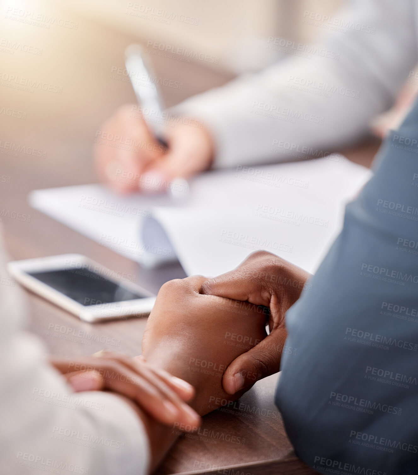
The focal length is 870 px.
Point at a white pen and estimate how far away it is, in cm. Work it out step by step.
Location: (150, 105)
Edge pixels: (129, 45), (182, 198)
Size in pixels = sqrt((182 - 129)^2 + (198 - 45)^2) = 162 px
Real size ≈ 13.5 cm
Distance from the camera = focal length * real size / size in pixels = 870 * 13.5 / 162 = 72.5 cm
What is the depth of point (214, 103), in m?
0.731
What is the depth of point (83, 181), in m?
0.633
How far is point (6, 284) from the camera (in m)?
0.295
